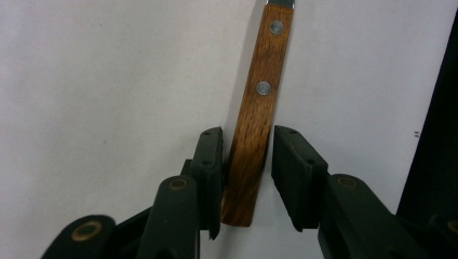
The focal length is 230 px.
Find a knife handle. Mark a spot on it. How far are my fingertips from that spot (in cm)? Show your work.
Where the fingertips would meet: at (250, 142), depth ≈ 11.2 cm
Knife handle: at (248, 148), depth ≈ 10.1 cm
Forward = object depth − fingertip depth = 10.1 − 11.2 = -1.1 cm
Right of the fingertips ≈ -0.2 cm
Down from the fingertips ≈ 0.2 cm
Straight-line distance = √(forward² + right² + down²) = √((-1.1)² + (-0.2)² + 0.2²) = 1.1 cm
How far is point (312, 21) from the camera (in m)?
0.113
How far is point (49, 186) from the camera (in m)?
0.109
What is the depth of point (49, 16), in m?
0.111
